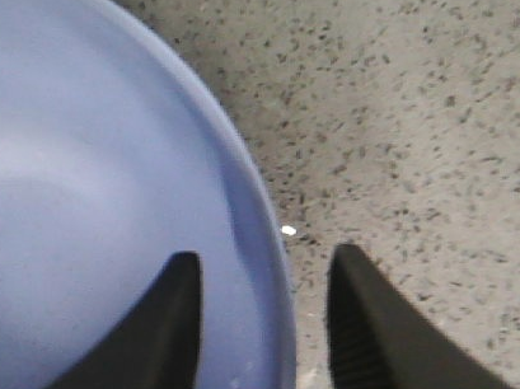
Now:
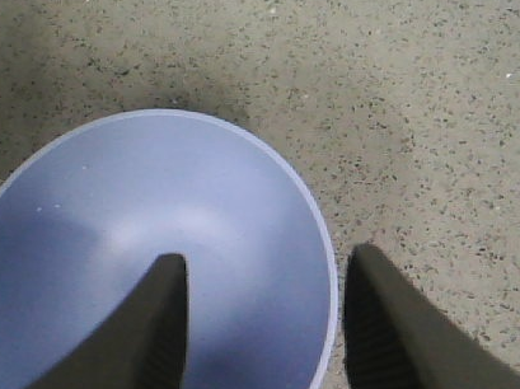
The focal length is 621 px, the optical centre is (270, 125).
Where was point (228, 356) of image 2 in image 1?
hidden
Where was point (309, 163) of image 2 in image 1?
[239, 33]
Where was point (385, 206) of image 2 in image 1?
[368, 110]
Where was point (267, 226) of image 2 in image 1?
[156, 167]
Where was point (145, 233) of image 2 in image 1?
out of view
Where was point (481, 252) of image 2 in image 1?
out of view
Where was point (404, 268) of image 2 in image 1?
[396, 215]
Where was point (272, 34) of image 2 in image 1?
out of view
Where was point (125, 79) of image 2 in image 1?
out of view
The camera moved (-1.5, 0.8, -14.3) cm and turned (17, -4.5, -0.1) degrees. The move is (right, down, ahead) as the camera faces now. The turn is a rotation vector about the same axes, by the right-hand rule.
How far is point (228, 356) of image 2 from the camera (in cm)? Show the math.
In image 1: hidden, so can't triangulate
Estimated depth: about 28.8 cm
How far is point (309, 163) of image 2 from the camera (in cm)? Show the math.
In image 1: (239, 33)
Lens distortion: small
Without the rotation = (239, 33) rotated by (-17, 4.5, 0.1) degrees = (288, 219)
Parallax in y = 219 - 163 = 56 px
Pixels from centre = 219 - 125 = 94 px
Depth = (focal length * move down - pixels from centre * move ahead) / parallax = (621 * 0.8 - 94 * (-14.3)) / 56 = (496.8 - (-1344.2)) / 56 = 1841 / 56 = 32.9 cm
